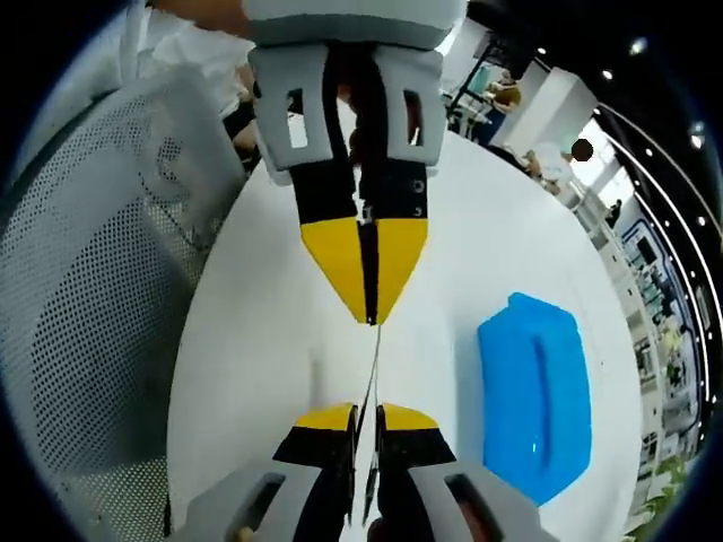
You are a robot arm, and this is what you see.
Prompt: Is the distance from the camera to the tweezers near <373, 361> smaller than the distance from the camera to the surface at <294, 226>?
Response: yes

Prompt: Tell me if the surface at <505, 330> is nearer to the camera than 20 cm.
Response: yes

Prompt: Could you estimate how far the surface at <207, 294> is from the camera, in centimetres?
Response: It's about 13.8 cm away.

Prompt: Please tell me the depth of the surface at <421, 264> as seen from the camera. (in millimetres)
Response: It's roughly 212 mm from the lens.

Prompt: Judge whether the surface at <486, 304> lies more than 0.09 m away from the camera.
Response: yes

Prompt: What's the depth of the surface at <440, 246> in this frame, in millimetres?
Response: It's about 234 mm away.

